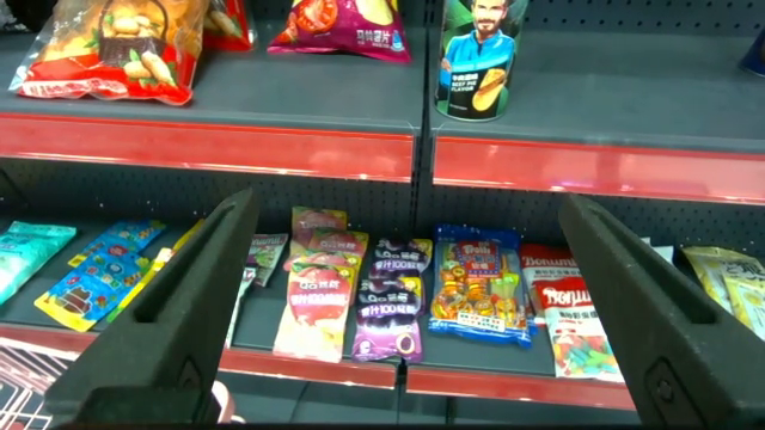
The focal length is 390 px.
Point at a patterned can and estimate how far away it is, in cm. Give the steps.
Position in the image: (482, 22)
Endpoints: (442, 54), (513, 62)
Size in pixels = √((513 - 442)² + (62 - 54)²) = 71 px
Real size ≈ 5.8 cm
Distance from the camera = focal length · real size / size in pixels = 390 · 5.8 / 71 = 31.9 cm
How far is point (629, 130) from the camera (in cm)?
33.1
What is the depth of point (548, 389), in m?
0.601
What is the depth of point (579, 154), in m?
0.321
